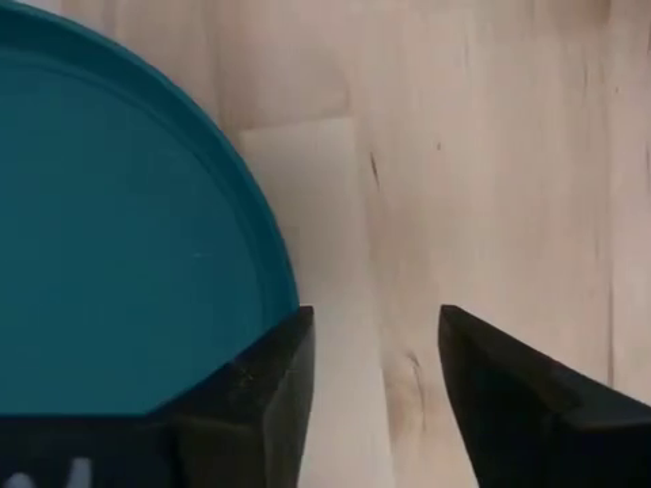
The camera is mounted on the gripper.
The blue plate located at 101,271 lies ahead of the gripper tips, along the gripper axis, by 0.050 m.
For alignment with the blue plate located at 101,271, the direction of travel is left.
